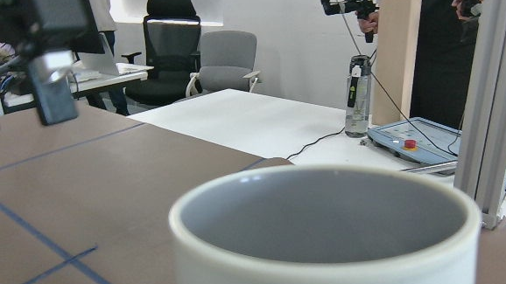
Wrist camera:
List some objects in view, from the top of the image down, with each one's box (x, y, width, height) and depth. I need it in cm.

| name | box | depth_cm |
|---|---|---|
| gray office chair | [186, 31, 74, 67] | 287.4 |
| clear water bottle | [345, 55, 26, 82] | 114.3 |

